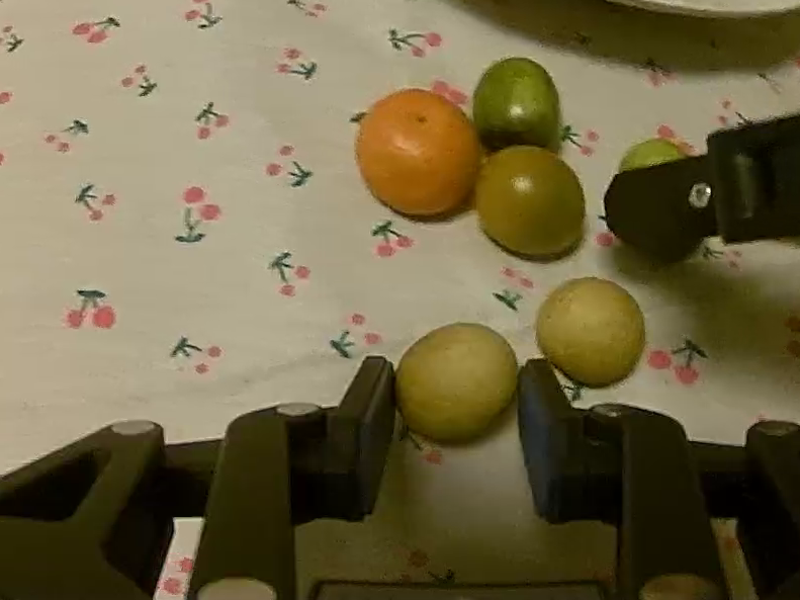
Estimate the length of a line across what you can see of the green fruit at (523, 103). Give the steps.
True span ≈ 2.6 cm
Opposite edges: (471, 105), (559, 102)
Span in pixels = √((559 - 471)² + (105 - 102)²) = 88 px
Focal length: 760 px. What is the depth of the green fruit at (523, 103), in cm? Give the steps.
Depth = focal length · true span / span in pixels = 760 · 2.6 / 88 = 22.5 cm
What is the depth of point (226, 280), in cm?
19.1
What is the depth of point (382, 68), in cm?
24.1
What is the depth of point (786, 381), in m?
0.194
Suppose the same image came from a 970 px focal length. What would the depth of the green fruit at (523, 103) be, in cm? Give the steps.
Depth = focal length · true span / span in pixels = 970 · 2.6 / 88 = 28.7 cm
